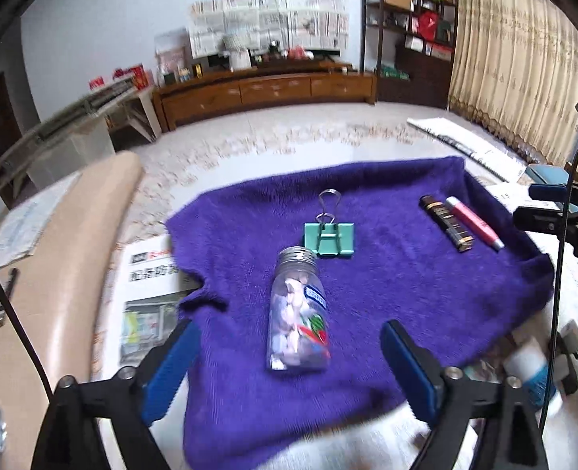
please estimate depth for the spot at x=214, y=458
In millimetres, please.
about 90 millimetres

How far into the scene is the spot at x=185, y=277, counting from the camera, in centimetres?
about 20.5 centimetres

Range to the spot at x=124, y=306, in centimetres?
about 18.3 centimetres

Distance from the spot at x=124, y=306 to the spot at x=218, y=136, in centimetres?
about 150.9 centimetres

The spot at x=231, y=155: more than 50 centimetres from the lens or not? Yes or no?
no

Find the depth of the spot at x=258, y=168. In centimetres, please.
about 32.5 centimetres

